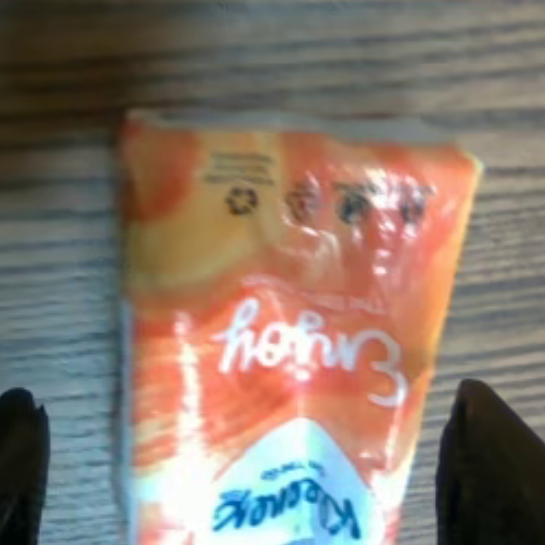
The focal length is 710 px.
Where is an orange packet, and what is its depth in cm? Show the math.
Position in the image: (294, 213)
Endpoints: (125, 340), (436, 340)
Apparent size = 436 - 125 = 311 px
Actual size ~ 4.5 cm
Distance from the camera = focal length * actual size / apparent size = 710 * 4.5 / 311 = 10.3 cm
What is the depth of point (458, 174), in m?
0.10
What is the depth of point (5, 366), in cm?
13.2
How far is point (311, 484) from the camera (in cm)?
10.6
